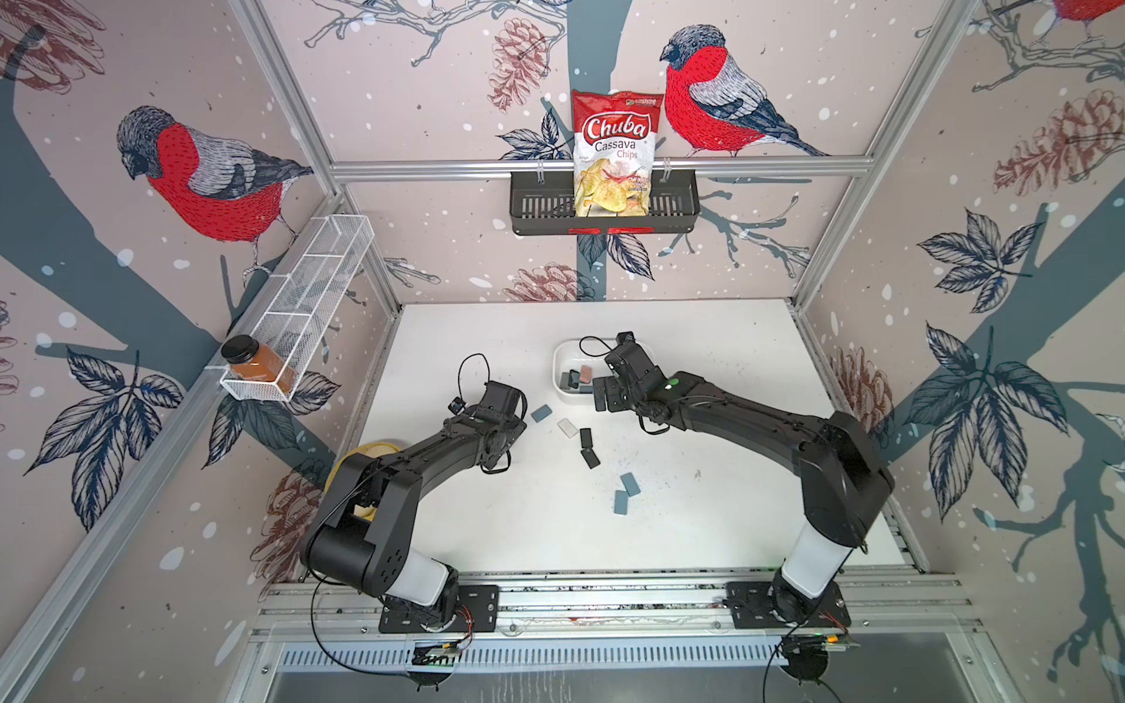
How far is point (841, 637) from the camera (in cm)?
70.6
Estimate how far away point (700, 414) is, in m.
0.59
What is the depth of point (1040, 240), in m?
0.63
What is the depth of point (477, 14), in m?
0.77
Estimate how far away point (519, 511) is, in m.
0.87
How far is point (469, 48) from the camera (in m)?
0.80
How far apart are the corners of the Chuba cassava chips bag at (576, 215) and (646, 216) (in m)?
0.15
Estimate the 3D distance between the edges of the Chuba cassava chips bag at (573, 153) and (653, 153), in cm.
16.4
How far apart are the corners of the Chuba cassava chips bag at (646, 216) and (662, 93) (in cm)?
24.2
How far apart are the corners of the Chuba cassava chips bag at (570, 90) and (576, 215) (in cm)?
24.5
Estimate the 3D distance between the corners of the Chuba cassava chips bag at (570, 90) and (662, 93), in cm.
18.5
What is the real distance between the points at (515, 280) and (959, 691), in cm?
120.9
